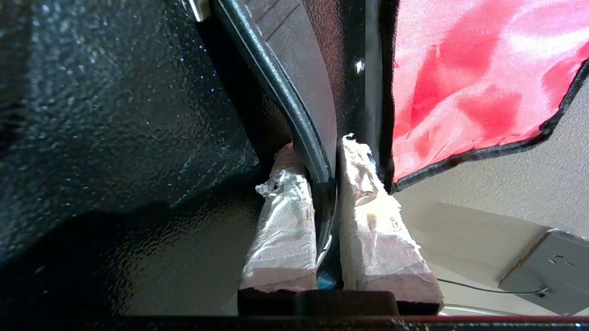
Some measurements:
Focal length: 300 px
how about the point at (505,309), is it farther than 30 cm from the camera Yep
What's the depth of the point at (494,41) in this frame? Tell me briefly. The camera is 19.7 cm from the point at (494,41).
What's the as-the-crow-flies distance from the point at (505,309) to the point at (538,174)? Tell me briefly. About 32.8 cm apart.
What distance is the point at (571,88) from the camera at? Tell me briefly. I'd say 24.0 cm.
